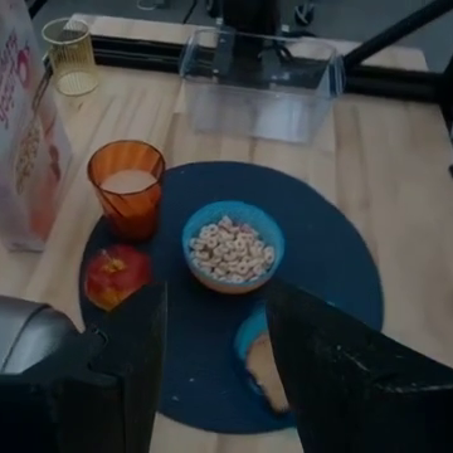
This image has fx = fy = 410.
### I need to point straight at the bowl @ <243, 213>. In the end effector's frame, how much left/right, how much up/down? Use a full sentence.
In the tool frame, pointing the fingers straight at the bowl @ <243, 213> calls for a shift of 61 mm right and 102 mm down.

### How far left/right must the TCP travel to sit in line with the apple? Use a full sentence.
The sideways correction needed to align the end effector with the apple is 83 mm left.

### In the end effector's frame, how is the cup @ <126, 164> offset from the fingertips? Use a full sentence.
The hand-frame displacement from the fingertips to the cup @ <126, 164> is 89 mm left, 44 mm down and 426 mm forward.

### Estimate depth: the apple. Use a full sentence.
From the viewpoint of this photo, the apple is 429 mm away.

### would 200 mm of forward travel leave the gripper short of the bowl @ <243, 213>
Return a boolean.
true

